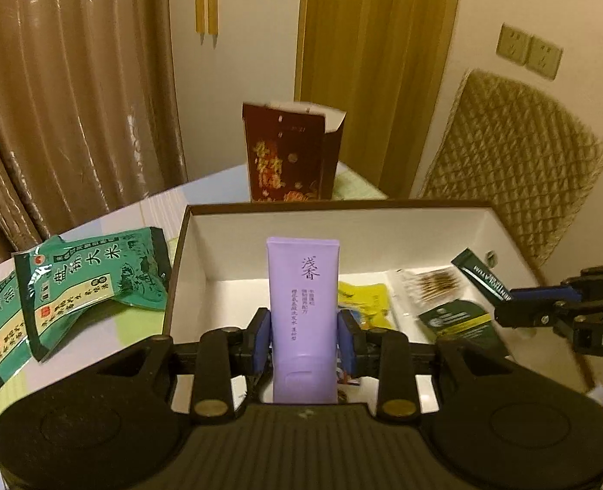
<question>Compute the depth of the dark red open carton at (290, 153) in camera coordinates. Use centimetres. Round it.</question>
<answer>37 cm</answer>
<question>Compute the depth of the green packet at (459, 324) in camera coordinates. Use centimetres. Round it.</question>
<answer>32 cm</answer>
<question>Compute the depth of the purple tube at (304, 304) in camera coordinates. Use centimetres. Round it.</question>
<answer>13 cm</answer>
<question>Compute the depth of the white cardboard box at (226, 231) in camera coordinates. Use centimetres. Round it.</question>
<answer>31 cm</answer>
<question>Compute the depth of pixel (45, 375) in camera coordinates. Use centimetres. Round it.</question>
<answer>26 cm</answer>
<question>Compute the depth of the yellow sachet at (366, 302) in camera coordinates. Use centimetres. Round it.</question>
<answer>35 cm</answer>
